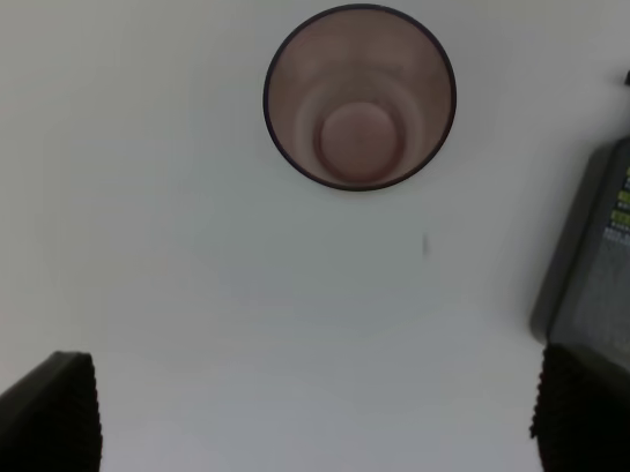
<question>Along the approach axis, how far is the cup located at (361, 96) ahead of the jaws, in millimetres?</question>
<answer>About 242 millimetres along the axis.</answer>
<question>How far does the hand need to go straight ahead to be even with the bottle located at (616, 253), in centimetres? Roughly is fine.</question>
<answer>17 centimetres more.</answer>
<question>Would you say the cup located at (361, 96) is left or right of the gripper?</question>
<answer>Right!</answer>
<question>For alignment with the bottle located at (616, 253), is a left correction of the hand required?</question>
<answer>no</answer>
